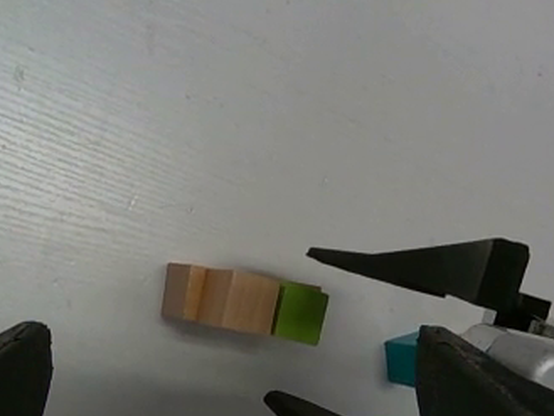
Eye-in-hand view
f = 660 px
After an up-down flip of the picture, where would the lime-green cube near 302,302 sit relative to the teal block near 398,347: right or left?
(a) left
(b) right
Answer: a
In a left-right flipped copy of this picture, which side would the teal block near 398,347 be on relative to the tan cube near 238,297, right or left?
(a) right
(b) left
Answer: b
